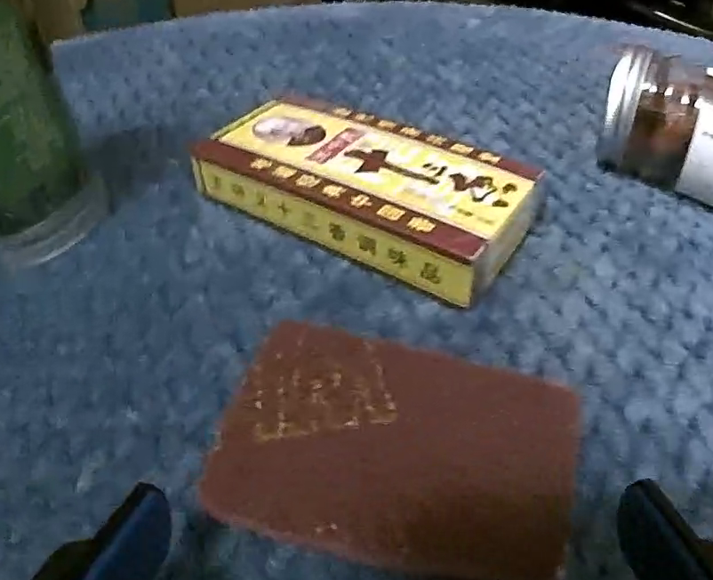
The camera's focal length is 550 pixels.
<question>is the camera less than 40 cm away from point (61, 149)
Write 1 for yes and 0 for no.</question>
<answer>1</answer>
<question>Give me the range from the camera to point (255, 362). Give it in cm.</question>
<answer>13.8 cm.</answer>
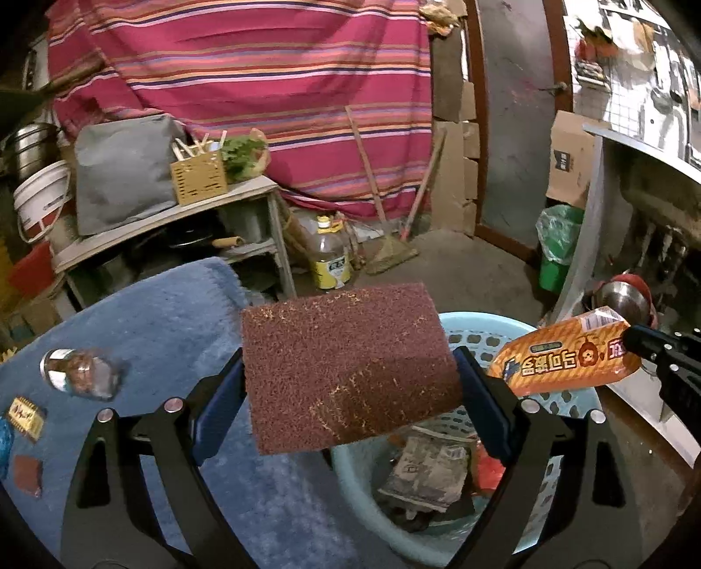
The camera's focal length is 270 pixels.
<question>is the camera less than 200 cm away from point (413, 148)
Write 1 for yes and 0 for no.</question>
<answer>1</answer>
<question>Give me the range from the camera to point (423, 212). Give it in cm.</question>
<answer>154.7 cm.</answer>
